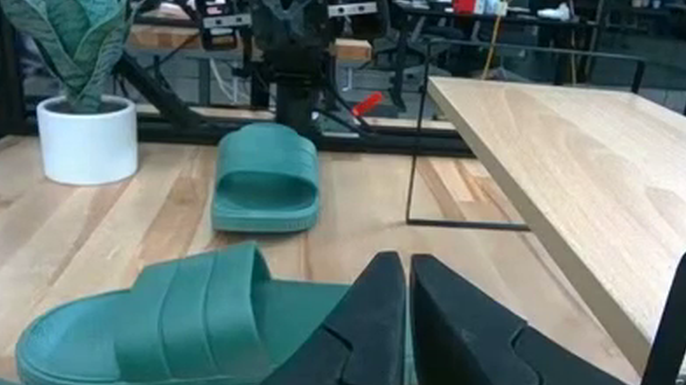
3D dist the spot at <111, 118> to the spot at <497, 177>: 445 mm
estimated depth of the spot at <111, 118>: 600 mm
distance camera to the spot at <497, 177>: 301 mm
